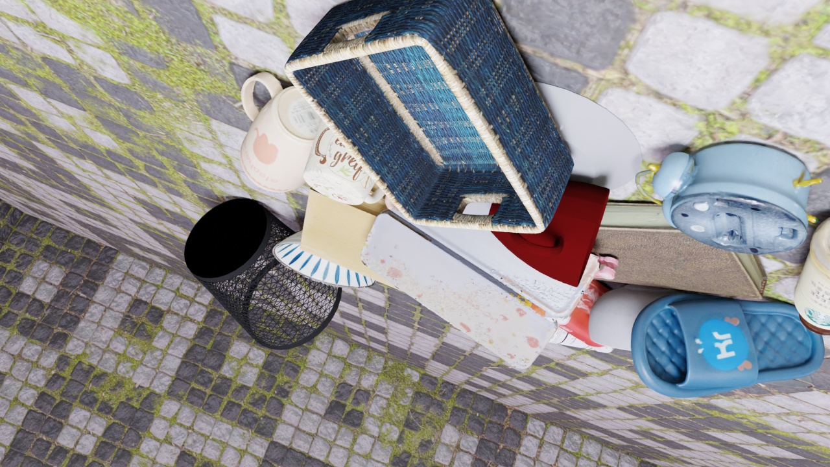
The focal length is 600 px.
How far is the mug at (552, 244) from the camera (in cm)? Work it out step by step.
Edges: (584, 182), (548, 277)
Actual size: about 8.5 cm
Apparent size = sqrt((584 - 548)^2 + (277 - 182)^2) = 102 px
Distance from the camera = focal length * actual size / apparent size = 600 * 8.5 / 102 = 50.0 cm
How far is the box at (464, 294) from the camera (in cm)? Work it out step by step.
Edges: (377, 216), (554, 337)
Actual size: about 21.7 cm
Apparent size = sqrt((554 - 377)^2 + (337 - 216)^2) = 214 px
Distance from the camera = focal length * actual size / apparent size = 600 * 21.7 / 214 = 60.8 cm
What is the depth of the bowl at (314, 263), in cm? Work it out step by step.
Edges: (287, 237), (362, 287)
Actual size: about 15.1 cm
Apparent size = sqrt((362 - 287)^2 + (287 - 237)^2) = 90 px
Distance from the camera = focal length * actual size / apparent size = 600 * 15.1 / 90 = 100.7 cm
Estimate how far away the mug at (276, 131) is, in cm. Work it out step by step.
Edges: (269, 72), (269, 191)
Actual size: about 12.1 cm
Apparent size = 191 - 72 = 119 px
Distance from the camera = focal length * actual size / apparent size = 600 * 12.1 / 119 = 61.0 cm
